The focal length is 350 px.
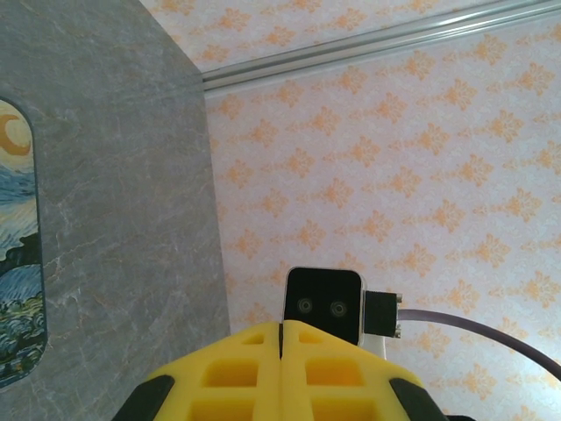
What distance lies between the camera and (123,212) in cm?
35.8

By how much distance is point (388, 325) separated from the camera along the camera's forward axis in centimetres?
17.7

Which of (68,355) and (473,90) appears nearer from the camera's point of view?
(68,355)

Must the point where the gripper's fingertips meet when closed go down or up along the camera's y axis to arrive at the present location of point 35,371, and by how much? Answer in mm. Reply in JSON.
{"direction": "down", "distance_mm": 76}

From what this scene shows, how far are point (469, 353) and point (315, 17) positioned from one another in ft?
2.060

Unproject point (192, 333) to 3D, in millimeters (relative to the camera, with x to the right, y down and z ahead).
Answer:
(-114, 166, 466)

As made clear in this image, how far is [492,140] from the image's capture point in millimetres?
601

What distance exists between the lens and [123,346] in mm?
326

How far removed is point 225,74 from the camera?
68.7cm

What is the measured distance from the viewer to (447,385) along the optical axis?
0.588 metres

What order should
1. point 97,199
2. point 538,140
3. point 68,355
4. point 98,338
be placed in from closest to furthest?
point 68,355
point 98,338
point 97,199
point 538,140

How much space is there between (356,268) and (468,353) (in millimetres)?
233

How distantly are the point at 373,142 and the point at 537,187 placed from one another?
11.19 inches

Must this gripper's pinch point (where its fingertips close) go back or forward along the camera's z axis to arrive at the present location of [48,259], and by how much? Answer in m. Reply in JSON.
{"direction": "forward", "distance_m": 0.166}

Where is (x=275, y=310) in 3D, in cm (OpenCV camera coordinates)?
(-0.1, 18.7, 65.5)

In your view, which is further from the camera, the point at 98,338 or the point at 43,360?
the point at 98,338

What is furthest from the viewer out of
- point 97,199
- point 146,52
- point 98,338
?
point 146,52

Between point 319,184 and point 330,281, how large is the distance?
485mm

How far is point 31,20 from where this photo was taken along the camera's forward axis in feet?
0.912

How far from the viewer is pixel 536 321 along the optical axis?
22.42 inches

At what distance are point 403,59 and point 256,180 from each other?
0.359 meters

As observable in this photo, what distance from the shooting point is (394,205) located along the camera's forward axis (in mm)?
628

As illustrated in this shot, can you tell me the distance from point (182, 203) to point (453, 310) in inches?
19.30

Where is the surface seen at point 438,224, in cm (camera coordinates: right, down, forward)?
(28.9, 2.4, 61.0)

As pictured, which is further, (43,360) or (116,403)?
(116,403)

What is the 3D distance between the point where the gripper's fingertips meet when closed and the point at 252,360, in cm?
2.4

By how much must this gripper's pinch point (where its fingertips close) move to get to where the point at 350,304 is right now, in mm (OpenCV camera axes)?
(37, 14, 85)
